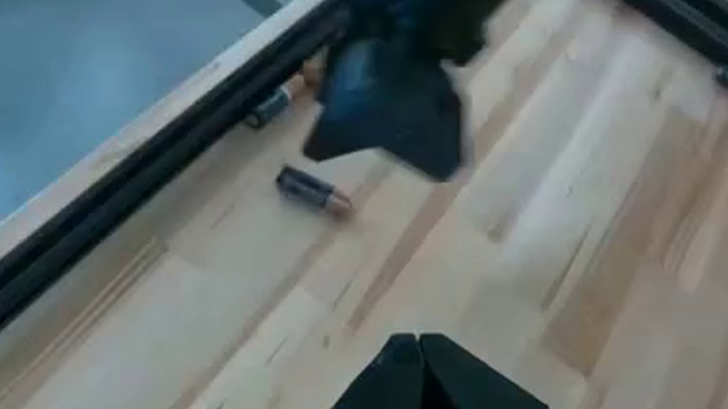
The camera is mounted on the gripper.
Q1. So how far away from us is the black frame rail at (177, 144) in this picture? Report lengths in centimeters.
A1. That's 37.0cm.

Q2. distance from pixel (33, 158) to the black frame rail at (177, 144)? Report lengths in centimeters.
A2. About 108.3cm apart.

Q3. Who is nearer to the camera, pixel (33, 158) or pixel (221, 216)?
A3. Pretty sure it's pixel (221, 216).

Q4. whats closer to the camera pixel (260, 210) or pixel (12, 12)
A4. pixel (260, 210)

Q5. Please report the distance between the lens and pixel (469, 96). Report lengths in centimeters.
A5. Roughly 47.8cm.

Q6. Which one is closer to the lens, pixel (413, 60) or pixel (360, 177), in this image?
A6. Pixel (413, 60) is nearer the lens.

